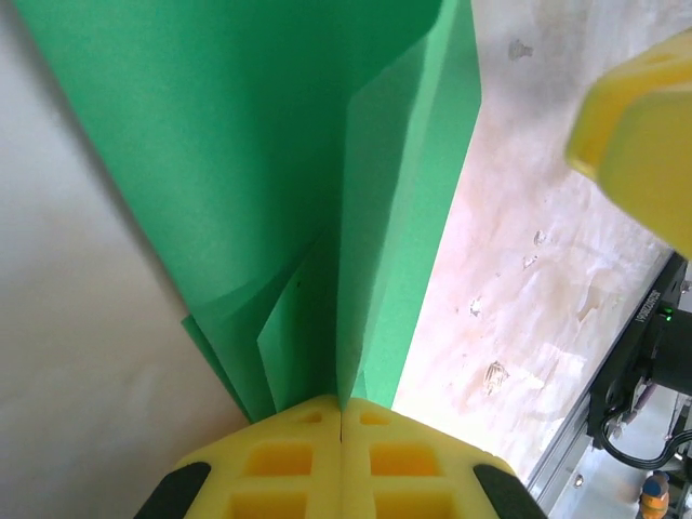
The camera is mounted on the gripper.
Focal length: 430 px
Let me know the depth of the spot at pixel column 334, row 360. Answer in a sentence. It's 9.8cm away.
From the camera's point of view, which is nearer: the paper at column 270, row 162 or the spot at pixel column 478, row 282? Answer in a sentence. The paper at column 270, row 162 is nearer.
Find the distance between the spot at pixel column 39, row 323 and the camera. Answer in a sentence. It's roughly 5.7cm from the lens.
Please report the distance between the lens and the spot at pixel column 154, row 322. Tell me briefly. Somewhere near 6.8cm.
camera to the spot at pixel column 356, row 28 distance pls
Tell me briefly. Estimated at 8.0cm.
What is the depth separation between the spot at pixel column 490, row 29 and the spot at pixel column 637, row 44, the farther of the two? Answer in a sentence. My estimate is 7.7cm.
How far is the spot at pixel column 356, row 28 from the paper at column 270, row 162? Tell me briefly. Best guess: 3.1cm.
